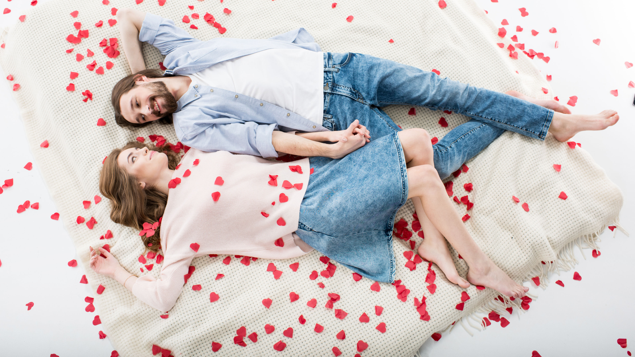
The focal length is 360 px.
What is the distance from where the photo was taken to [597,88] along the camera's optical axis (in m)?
2.11

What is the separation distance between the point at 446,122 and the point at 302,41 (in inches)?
36.1

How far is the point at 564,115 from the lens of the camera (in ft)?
5.82

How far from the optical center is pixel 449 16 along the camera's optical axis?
2.14 metres

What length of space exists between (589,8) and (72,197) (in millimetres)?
3295

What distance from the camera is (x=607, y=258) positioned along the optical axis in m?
1.77

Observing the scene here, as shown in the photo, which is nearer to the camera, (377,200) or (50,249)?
(377,200)

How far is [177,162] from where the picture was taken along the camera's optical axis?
6.14 ft

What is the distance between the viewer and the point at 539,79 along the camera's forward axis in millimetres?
2057

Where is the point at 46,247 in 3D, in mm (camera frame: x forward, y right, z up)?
(1837, -1403, -358)

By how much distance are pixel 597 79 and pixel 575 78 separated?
0.41ft

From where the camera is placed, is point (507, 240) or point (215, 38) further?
point (215, 38)

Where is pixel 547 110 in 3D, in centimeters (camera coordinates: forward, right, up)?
(175, 113, 33)

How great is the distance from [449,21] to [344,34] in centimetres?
64

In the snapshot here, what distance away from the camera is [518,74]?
2.01 metres

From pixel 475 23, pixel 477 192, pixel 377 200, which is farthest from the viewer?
pixel 475 23

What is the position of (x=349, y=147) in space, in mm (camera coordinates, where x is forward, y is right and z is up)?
(1647, 149, 146)

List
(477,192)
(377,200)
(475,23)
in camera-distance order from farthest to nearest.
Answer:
(475,23) > (477,192) > (377,200)

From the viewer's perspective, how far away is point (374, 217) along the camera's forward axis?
157cm

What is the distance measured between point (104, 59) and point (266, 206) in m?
1.28

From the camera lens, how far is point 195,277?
1729mm

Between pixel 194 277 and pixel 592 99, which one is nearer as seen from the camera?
pixel 194 277

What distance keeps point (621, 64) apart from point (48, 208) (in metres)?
3.39
